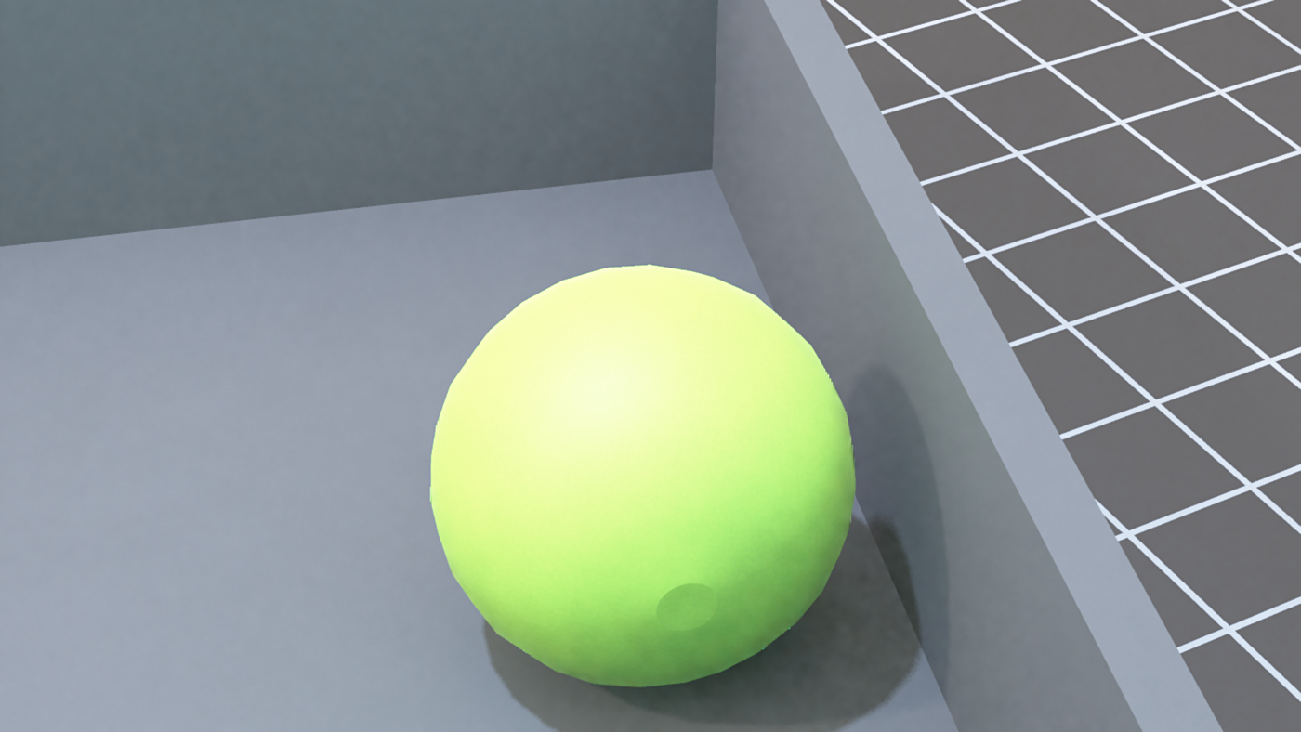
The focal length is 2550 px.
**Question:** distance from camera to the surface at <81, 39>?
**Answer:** Looking through the camera, the surface at <81, 39> is about 59.3 centimetres away.

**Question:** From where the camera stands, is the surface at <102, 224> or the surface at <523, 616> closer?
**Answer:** Of the surface at <102, 224> and the surface at <523, 616>, the camera is closer to the surface at <523, 616>.

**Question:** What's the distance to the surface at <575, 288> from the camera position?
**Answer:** The depth of the surface at <575, 288> is 47.8 centimetres.

